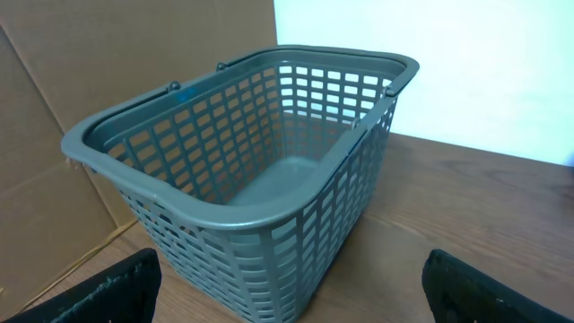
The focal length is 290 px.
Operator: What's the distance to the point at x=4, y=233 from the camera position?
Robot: 16.2 in
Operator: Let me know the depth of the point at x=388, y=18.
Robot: 26.7 in
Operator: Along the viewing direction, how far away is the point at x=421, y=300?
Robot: 16.5 in
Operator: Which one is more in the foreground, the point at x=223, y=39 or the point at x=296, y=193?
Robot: The point at x=296, y=193
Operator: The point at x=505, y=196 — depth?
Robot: 22.6 in
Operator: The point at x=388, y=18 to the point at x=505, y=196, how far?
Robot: 18.3 in
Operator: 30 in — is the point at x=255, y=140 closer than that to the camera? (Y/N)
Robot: Y
